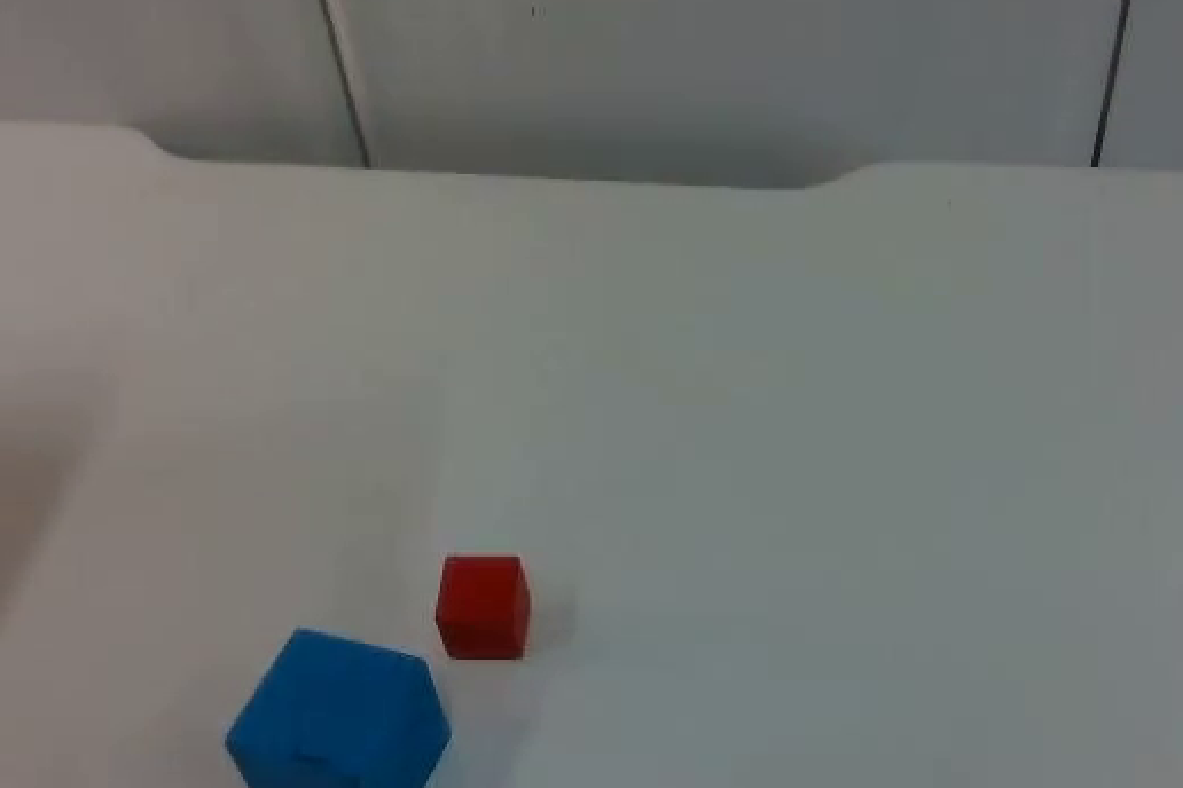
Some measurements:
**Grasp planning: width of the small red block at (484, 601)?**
Looks like 3 centimeters.

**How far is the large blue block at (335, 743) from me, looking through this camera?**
I'd say 46 centimeters.

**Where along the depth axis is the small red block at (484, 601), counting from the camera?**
Depth: 53 centimeters.

